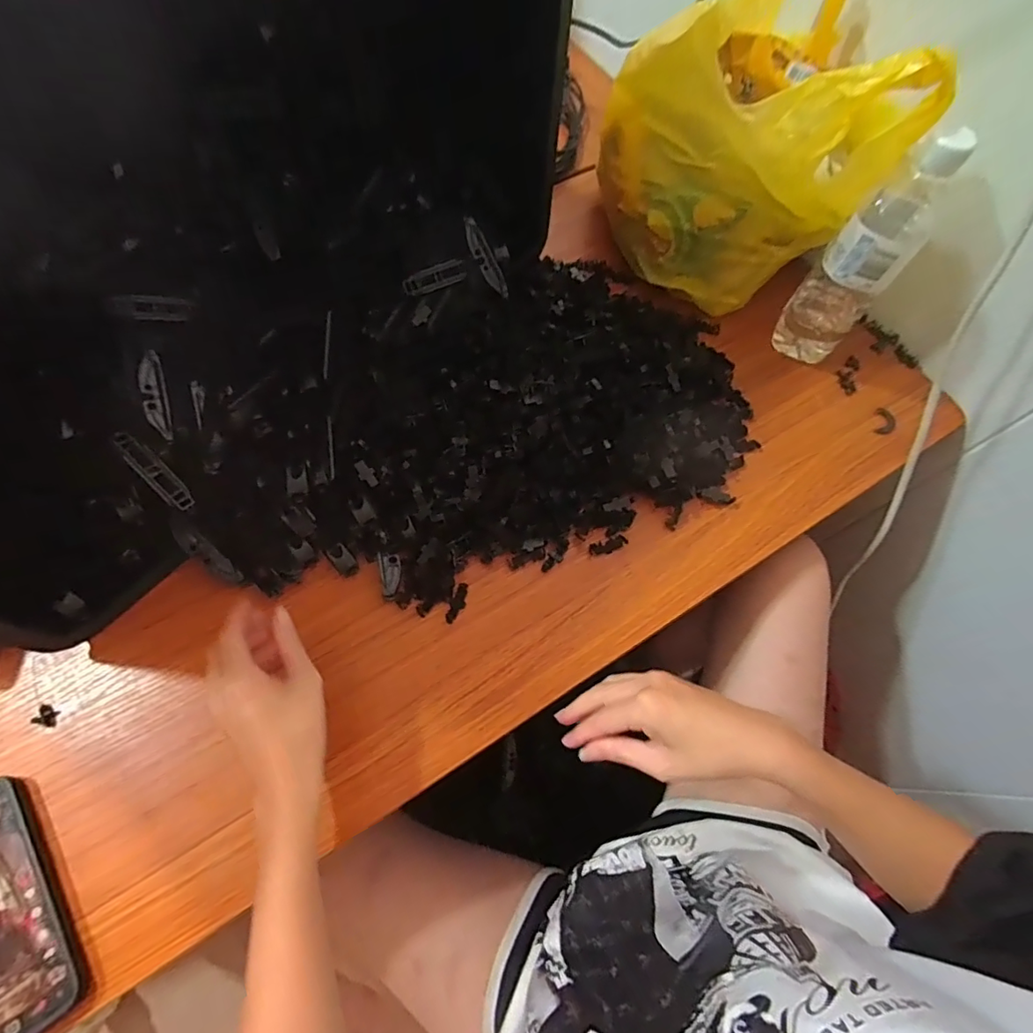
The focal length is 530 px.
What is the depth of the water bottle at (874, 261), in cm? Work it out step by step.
Edge pixels: (972, 130), (782, 354)
Actual span: about 26.7 cm
Span in pixels = sqrt((972 - 782)^2 + (354 - 130)^2) = 294 px
Distance from the camera = focal length * actual span / span in pixels = 530 * 26.7 / 294 = 48.1 cm
